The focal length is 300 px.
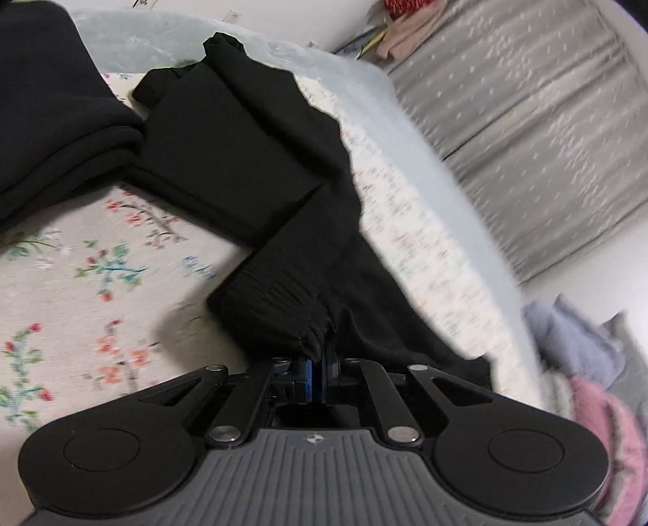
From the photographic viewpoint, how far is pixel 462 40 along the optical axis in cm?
142.1

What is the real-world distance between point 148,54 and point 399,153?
23.38 inches

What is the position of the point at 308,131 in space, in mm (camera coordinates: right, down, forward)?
(-7, -162, 300)

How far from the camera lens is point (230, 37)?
254mm

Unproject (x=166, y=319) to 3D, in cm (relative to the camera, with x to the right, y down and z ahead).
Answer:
(-8.1, 2.0, 15.1)

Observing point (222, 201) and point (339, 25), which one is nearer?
point (222, 201)

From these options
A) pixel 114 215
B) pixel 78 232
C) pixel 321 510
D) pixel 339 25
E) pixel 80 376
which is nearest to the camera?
pixel 321 510

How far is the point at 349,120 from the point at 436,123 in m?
1.735

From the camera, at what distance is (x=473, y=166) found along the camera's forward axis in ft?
6.251

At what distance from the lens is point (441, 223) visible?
628mm

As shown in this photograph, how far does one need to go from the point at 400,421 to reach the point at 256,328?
94 mm

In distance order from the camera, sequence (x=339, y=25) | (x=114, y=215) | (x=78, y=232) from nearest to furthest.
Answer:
1. (x=78, y=232)
2. (x=114, y=215)
3. (x=339, y=25)

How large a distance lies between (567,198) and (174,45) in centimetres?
253.4

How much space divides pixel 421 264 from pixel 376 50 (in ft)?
6.584

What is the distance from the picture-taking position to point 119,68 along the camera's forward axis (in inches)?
7.19

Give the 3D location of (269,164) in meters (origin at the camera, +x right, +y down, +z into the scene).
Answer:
(-0.040, -0.104, 0.254)

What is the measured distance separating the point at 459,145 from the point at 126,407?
91.43 inches

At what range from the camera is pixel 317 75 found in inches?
22.51

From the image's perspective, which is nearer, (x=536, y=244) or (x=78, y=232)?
(x=78, y=232)

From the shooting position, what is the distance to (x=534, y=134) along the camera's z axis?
155.8cm

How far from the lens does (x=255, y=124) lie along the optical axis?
0.859 feet

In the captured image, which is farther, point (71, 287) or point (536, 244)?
point (536, 244)

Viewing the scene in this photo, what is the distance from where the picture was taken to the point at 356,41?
1.647 metres
